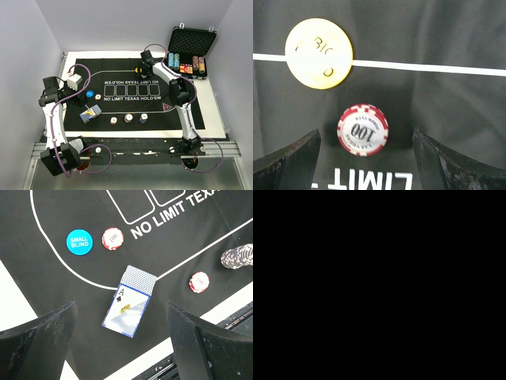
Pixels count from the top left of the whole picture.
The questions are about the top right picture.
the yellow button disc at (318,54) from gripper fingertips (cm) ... 7.1
